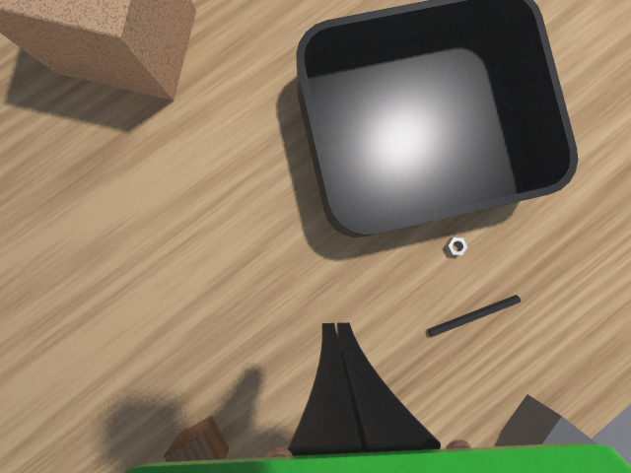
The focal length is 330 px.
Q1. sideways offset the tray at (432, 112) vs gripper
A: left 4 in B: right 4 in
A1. B

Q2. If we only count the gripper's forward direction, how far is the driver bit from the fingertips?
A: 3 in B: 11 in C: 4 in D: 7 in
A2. C

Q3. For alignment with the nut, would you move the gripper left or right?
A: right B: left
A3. A

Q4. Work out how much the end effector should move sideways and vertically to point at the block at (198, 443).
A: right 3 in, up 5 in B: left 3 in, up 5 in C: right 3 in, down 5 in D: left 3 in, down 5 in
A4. D

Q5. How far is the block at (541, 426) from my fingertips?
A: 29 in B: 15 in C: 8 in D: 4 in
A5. C

